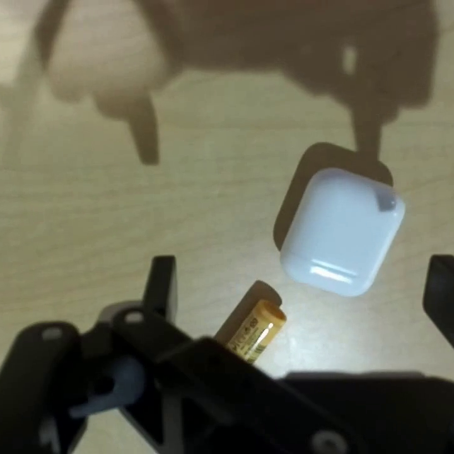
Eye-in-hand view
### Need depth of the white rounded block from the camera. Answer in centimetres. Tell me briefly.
19.9 cm or so.

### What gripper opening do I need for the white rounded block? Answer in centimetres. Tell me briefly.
4.3 cm

